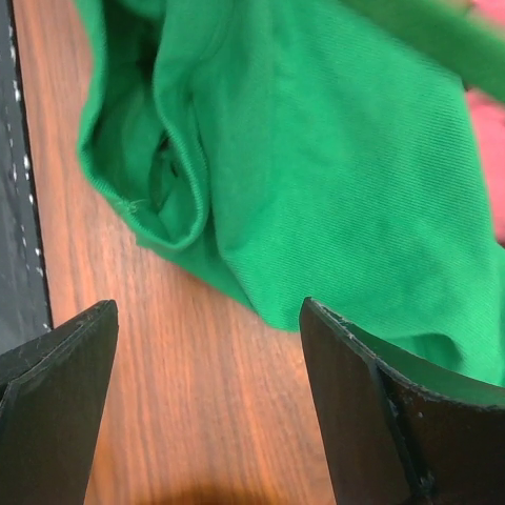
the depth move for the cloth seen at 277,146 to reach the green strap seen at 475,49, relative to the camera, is closer
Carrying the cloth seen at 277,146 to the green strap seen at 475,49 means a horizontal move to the right in the frame.
